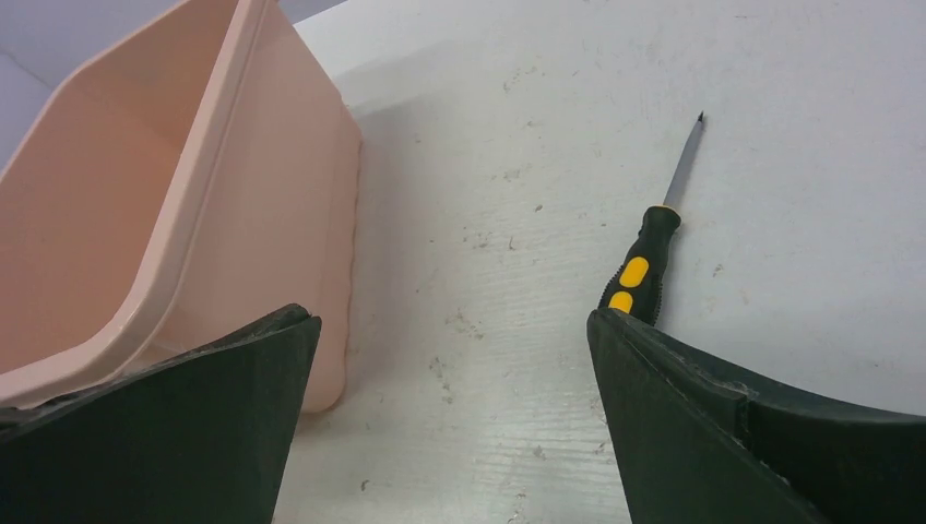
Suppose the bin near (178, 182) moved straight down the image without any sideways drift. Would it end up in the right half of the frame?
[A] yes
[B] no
[B] no
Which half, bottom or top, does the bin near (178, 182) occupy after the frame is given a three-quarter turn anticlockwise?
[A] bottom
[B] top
[B] top
